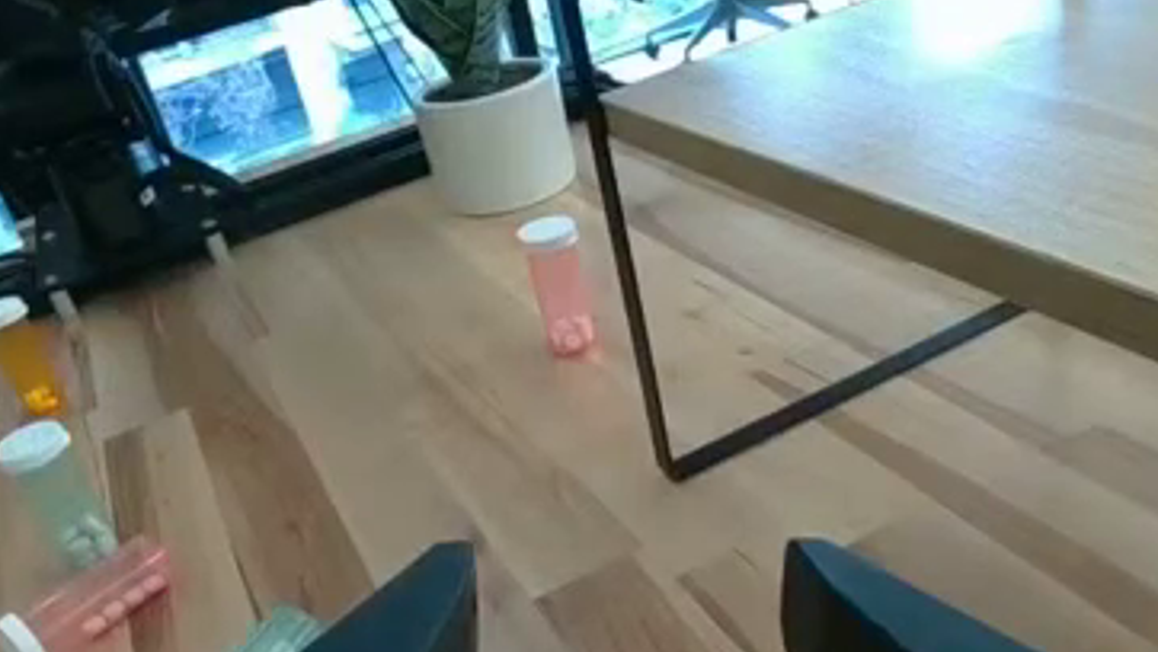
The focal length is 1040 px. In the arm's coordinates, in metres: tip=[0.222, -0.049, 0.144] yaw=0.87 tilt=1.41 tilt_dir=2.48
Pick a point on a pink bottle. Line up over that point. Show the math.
Pink bottle: pixel (94, 605)
Where the gripper would land: below the picture
Error right in the picture ≈ -0.216 m
Error up in the picture ≈ 0.211 m
Picture right, in the arm's axes = (cos(yaw), sin(yaw)) = (cos(0.87), sin(0.87)) = (0.645, 0.764)
Picture up, in the arm's axes = (-sin(yaw), cos(yaw)) = (-0.764, 0.645)
Move = error right * picture right + error up * picture up = -0.216 * (0.645, 0.764) + 0.211 * (-0.764, 0.645) = (-0.301, -0.029) m
New position = tip + move = (0.222, -0.049) + (-0.301, -0.029) = (-0.079, -0.078) m
Distance to move = sqrt((-0.301)^2 + (-0.029)^2) = 0.302 m
Already lined up (within 0.02 m)? 0.302 >= 0.02, so no
